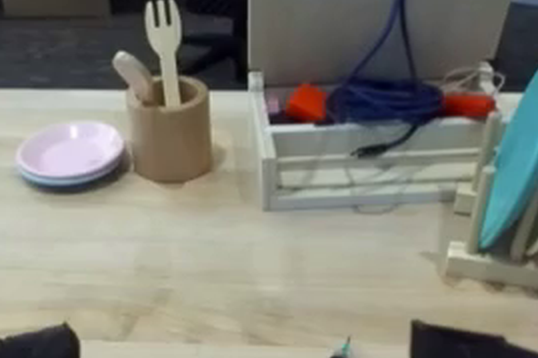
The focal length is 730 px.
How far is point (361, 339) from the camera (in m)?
0.41
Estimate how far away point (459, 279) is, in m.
0.44
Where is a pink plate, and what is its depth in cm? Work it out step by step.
Position in the image: (73, 151)
Opposite edges: (19, 151), (123, 151)
Apparent span = 123 - 19 = 104 px
Physical span ≈ 7.8 cm
Depth = focal length · physical span / apparent span = 730 · 7.8 / 104 = 54.8 cm
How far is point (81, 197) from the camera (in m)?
0.52
